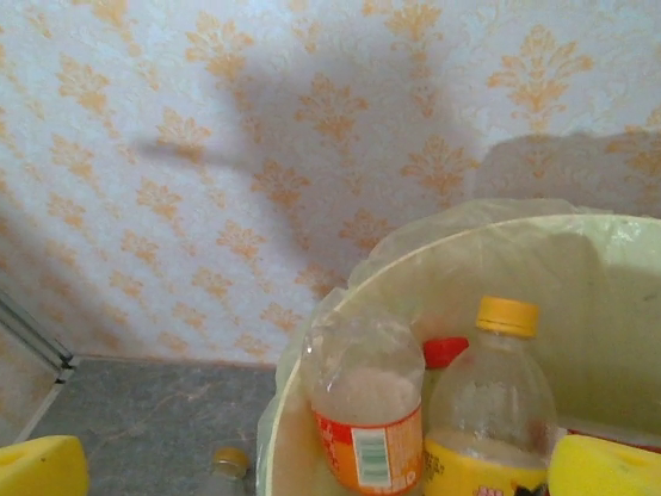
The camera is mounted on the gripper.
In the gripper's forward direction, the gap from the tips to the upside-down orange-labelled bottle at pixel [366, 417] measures 10.3cm.
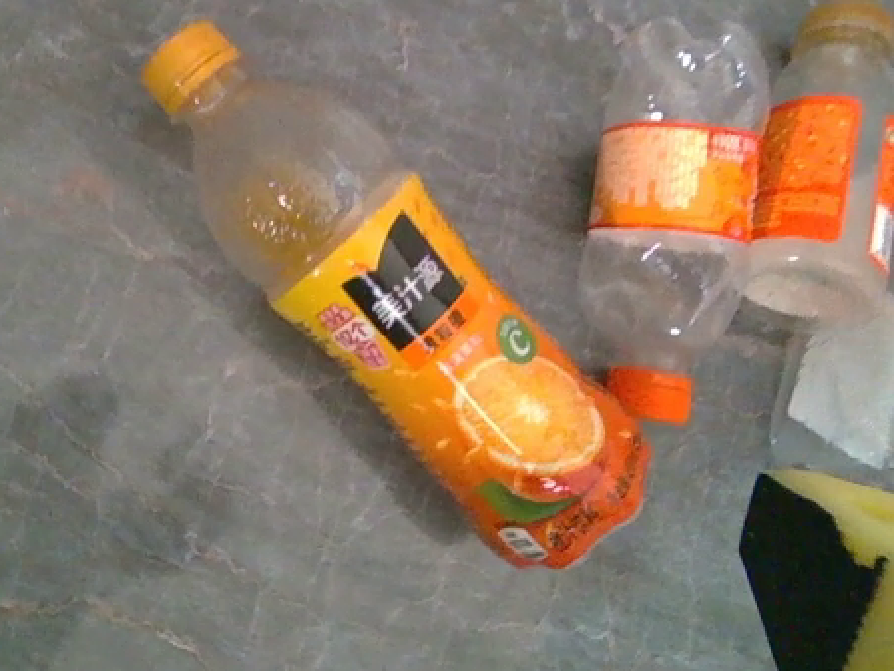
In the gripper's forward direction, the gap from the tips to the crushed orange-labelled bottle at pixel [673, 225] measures 19.0cm.
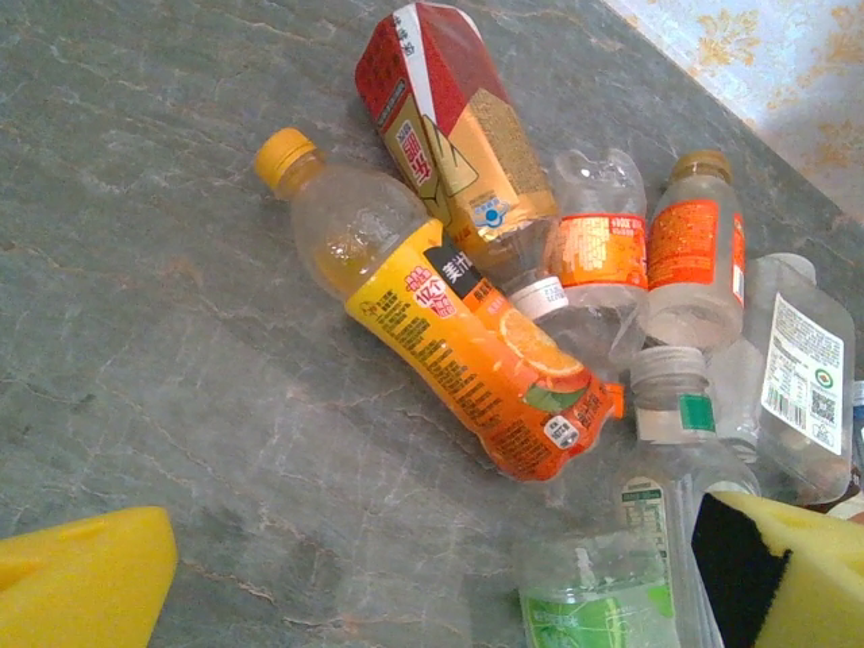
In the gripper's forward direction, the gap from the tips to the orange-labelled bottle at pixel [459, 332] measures 14.0cm.
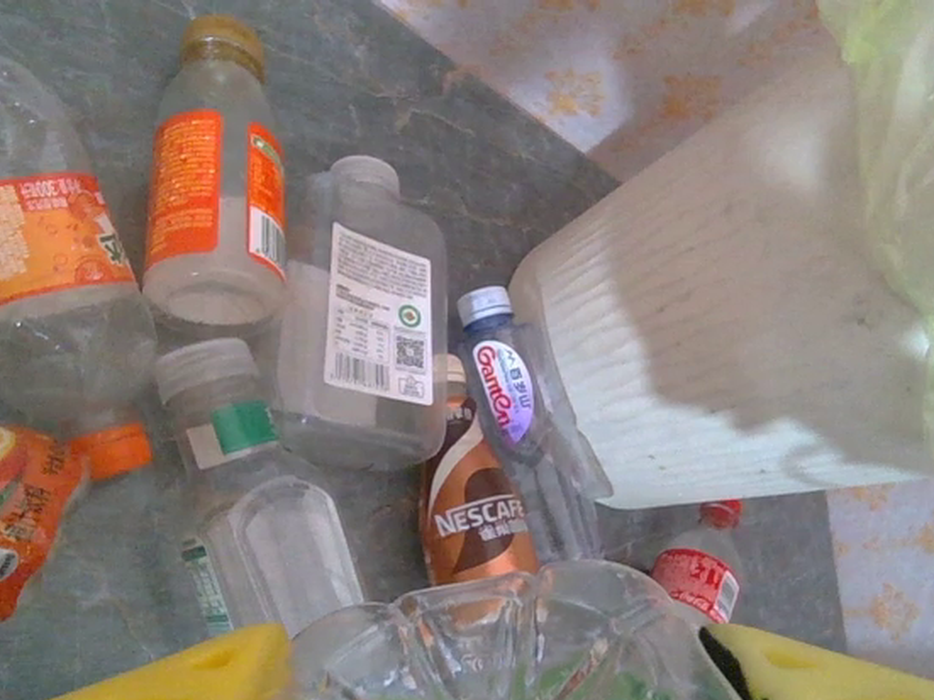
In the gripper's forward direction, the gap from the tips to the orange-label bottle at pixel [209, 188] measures 21.8cm.
